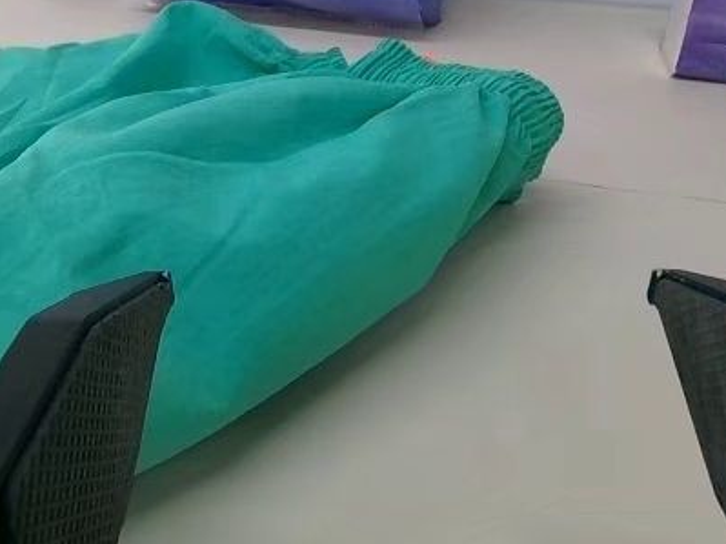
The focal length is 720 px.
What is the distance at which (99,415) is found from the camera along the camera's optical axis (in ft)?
0.25

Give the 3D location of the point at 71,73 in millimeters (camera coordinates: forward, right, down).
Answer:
(349, -146, -100)

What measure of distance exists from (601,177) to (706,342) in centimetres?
21.9

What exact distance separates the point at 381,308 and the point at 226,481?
0.06 meters

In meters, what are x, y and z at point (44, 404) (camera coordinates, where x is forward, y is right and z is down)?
(0.065, -0.029, 0.012)

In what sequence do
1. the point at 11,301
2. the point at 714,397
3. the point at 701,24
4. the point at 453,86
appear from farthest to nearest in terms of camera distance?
the point at 701,24, the point at 453,86, the point at 11,301, the point at 714,397

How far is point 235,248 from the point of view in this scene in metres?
0.18

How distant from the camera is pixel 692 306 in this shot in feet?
0.31

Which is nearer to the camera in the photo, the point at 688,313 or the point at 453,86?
the point at 688,313

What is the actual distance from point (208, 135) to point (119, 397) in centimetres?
14.3

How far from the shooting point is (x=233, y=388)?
0.538 feet

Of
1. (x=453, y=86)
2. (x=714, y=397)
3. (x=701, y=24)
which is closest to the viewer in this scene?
(x=714, y=397)

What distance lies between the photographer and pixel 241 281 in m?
0.17

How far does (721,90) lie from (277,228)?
34.1 centimetres

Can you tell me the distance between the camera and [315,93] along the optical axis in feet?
0.79

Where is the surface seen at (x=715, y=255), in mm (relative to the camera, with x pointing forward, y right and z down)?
(249, 121, -6)

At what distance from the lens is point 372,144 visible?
213 millimetres

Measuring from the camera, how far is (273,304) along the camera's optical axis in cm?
17.4

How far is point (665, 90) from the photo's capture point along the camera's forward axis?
16.20 inches

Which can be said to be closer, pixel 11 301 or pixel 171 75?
pixel 11 301

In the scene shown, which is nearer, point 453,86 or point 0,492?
point 0,492
